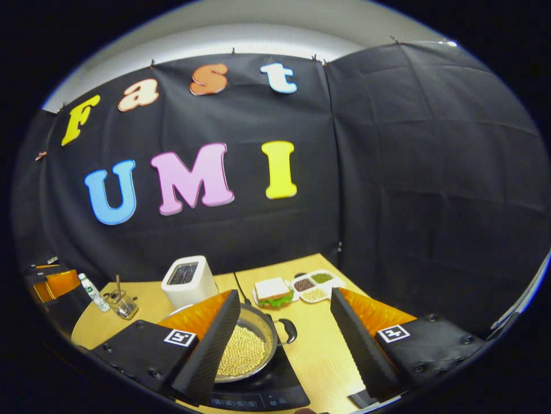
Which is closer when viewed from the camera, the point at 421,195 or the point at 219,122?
the point at 421,195

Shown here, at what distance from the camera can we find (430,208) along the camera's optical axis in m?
0.554

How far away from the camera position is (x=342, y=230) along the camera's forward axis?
104.7 centimetres

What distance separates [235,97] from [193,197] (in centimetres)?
60.3

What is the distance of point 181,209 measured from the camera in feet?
2.599

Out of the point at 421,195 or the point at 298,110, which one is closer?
the point at 421,195

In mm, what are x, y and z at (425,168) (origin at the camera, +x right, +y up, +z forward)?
(592, 182, 542)

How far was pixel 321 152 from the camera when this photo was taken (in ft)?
3.123

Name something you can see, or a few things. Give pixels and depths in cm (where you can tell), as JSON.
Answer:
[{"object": "divided dish", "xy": [314, 285], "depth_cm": 54.7}, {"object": "black induction cooktop", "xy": [266, 394]}, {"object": "sandwich plate", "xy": [271, 290], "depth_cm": 52.1}]

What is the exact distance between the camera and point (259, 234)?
3.027 feet

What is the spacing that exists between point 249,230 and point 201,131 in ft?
1.959

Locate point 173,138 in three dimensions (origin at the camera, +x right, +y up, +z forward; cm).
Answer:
(-48.5, 36.6, 72.4)

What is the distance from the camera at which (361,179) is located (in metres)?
0.853

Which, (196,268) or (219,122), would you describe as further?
(219,122)

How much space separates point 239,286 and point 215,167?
59.3cm

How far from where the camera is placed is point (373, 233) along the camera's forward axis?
2.755ft

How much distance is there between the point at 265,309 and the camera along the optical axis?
485 millimetres

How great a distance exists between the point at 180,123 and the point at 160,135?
115 millimetres
